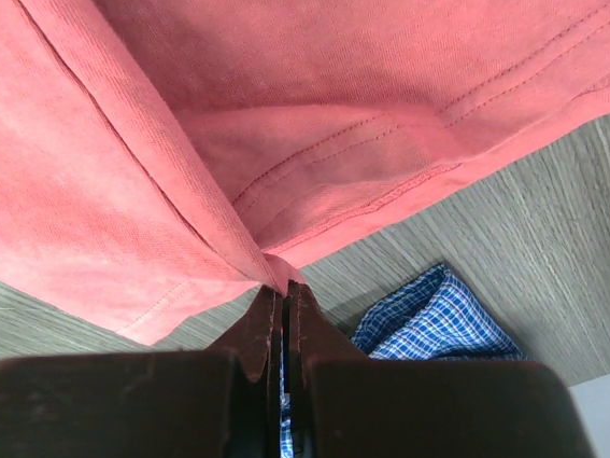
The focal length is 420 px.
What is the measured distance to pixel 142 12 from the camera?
0.118 metres

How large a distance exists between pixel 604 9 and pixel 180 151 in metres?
0.135

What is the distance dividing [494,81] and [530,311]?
159 millimetres

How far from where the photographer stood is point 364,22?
12.6 centimetres

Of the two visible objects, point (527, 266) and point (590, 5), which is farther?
point (527, 266)

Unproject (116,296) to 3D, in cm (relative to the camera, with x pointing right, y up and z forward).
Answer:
(-8.4, -3.0, 18.4)

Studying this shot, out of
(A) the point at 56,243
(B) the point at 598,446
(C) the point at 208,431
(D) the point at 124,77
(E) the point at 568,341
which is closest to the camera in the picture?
(C) the point at 208,431

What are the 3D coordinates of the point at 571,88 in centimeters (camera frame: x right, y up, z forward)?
(8.9, 4.7, 14.3)

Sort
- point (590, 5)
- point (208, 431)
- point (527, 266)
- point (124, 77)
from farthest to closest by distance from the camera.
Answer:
point (527, 266) → point (590, 5) → point (124, 77) → point (208, 431)

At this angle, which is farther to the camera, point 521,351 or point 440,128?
point 521,351

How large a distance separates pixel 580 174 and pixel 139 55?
174 mm

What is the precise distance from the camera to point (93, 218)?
0.151 m

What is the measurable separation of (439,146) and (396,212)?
47mm

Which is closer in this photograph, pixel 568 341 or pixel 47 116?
pixel 47 116

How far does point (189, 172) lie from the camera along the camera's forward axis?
0.400 feet

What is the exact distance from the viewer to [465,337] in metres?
0.228

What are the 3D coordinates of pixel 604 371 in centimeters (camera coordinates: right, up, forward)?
(22.4, -10.6, 31.4)

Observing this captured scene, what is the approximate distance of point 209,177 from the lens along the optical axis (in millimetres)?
125

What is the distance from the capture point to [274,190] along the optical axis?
15.5 centimetres

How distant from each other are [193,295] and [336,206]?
7.9cm

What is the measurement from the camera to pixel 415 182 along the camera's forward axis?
0.547ft

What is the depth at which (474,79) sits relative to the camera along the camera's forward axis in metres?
0.141

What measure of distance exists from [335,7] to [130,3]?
0.057m
